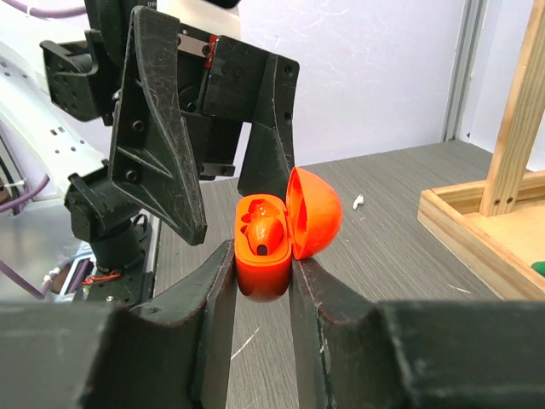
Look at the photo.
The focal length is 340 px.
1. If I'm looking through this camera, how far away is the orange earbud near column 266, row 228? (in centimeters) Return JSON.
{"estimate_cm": 12}
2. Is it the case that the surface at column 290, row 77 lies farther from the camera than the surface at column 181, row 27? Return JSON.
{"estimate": true}
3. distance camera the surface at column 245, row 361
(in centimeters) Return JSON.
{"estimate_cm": 34}
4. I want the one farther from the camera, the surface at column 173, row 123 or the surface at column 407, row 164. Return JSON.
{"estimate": "surface at column 407, row 164"}
